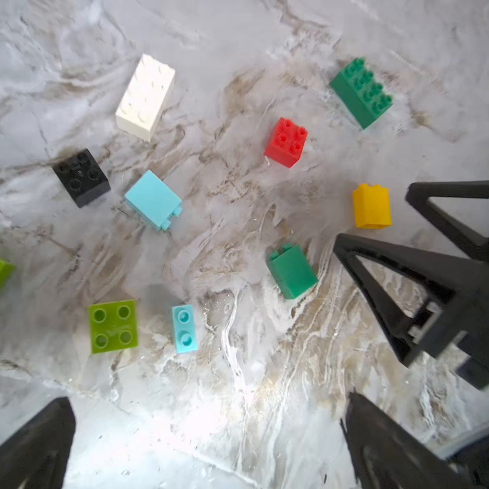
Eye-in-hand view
Q1. With a left-right mirroring error, which side of the gripper would the lime brick at (114, 326) show up on in the camera image, right or left?
Options: right | left
A1. right

Q2. If a plan requires the lime brick at (114, 326) to be left of the gripper in the camera view, is that requirement met?
Options: no | yes
A2. yes

